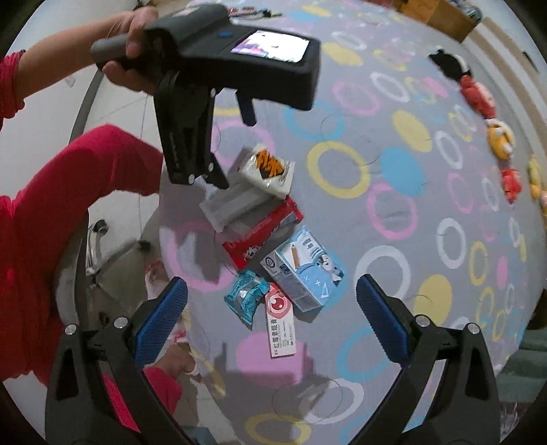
> Which is the closer of the two, the point at [189, 168] or the red-and-white label near [280, 320]?
the point at [189, 168]
> Which is the closer of the two, the point at [122, 97] or the point at [187, 169]?
the point at [187, 169]
> Which is the closer of the two, the point at [144, 162] or the point at [148, 352]?
the point at [148, 352]
> Which is the closer of the two, the point at [207, 313] or the point at [385, 222]?
the point at [207, 313]
> Judging from the image, how far is the red-and-white label near [280, 320] from the point at [207, 313]? Roughly is fine. Say it as you would aloud.
one hundred two millimetres
